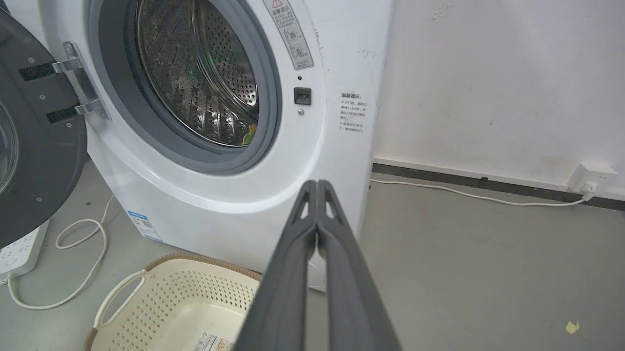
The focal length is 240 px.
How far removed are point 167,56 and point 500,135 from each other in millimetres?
913

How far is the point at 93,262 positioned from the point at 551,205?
4.698 ft

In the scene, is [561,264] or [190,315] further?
[561,264]

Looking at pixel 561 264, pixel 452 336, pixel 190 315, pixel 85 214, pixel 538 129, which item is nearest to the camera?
pixel 452 336

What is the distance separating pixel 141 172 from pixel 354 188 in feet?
1.489

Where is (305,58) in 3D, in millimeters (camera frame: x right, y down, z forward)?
(-6, -135, 281)

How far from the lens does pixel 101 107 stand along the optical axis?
0.441 m

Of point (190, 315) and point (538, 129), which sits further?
point (538, 129)

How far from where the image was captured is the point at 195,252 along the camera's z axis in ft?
2.203

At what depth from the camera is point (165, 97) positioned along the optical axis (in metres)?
0.493

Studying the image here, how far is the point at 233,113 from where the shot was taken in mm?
471

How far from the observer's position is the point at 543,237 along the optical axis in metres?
0.677

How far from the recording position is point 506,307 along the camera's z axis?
53.8 cm

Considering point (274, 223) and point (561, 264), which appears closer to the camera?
point (274, 223)

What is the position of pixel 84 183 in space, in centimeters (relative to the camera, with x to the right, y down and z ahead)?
(-92.8, 4.2, 95.3)

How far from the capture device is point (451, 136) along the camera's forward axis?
781mm

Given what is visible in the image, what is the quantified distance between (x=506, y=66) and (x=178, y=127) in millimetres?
845

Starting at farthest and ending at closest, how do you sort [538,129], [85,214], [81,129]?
1. [85,214]
2. [538,129]
3. [81,129]

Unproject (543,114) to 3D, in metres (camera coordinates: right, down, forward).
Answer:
(0.672, -0.168, 0.661)

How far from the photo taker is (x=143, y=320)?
0.475m

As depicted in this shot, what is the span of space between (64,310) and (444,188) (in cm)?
116.6

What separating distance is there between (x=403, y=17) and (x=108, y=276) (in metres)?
1.075

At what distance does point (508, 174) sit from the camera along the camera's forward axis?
0.785 meters
